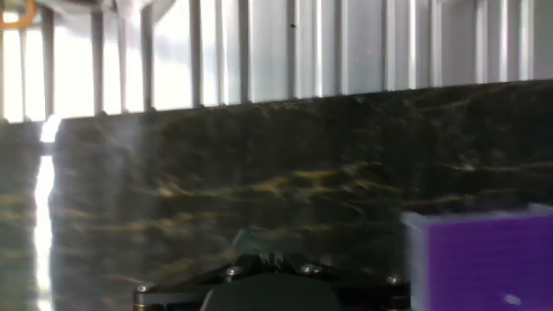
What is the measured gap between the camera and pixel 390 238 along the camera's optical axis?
33.4 centimetres

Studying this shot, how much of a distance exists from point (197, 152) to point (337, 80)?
132 millimetres

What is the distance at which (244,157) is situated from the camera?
1.074ft

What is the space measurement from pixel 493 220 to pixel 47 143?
1.165 ft

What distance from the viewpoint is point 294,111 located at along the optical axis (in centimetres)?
32.8

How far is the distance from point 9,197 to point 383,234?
12.26 inches

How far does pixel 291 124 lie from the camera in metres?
0.328

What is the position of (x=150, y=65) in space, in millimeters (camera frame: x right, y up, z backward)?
(-106, 71, -323)

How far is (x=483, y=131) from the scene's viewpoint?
1.097 ft

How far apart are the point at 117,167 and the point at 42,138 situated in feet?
0.209

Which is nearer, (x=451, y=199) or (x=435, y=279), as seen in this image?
(x=435, y=279)

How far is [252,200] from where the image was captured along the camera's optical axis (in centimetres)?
32.9

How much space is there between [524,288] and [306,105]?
0.217m

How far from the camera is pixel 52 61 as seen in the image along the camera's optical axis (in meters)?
0.319

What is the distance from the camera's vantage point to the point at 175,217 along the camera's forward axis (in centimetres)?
32.7

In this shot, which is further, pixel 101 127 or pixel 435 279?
pixel 101 127

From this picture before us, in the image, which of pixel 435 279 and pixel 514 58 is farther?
pixel 514 58

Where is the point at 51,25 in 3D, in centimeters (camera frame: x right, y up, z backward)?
(-18.4, 10.2, -31.8)

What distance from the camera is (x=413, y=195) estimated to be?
334 millimetres

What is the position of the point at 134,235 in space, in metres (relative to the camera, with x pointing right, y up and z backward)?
(-0.120, -0.070, -0.326)

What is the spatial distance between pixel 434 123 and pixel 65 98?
0.307 m
